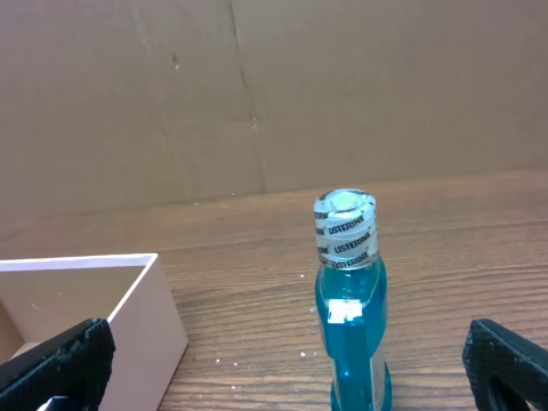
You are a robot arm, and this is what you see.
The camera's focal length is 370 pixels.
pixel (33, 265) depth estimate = 33.8 centimeters
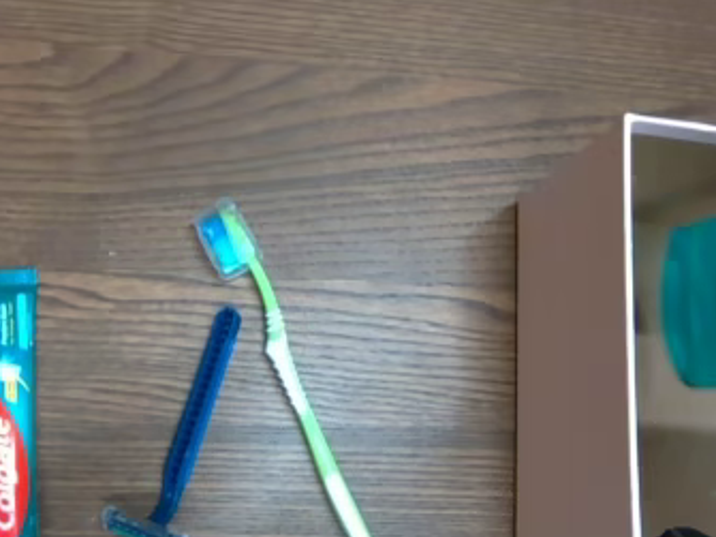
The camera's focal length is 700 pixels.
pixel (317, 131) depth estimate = 37.3 centimeters
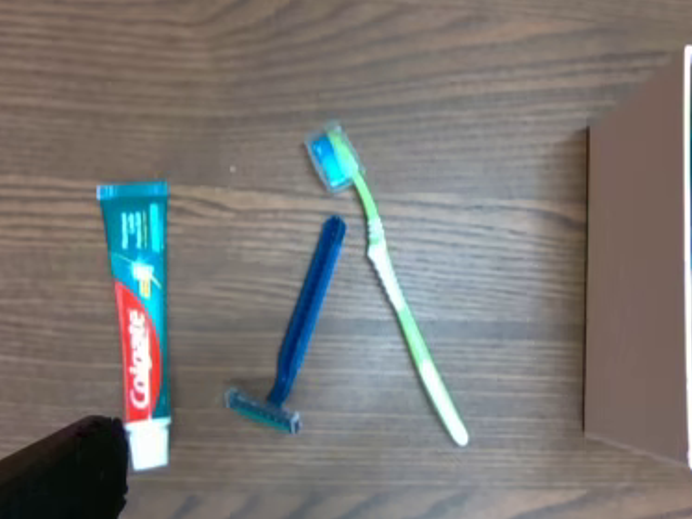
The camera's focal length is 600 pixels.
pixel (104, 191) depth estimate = 33.0 centimeters
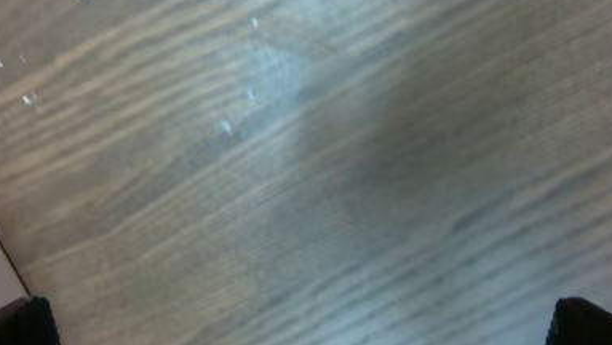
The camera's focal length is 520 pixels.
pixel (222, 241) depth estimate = 27.6 centimeters
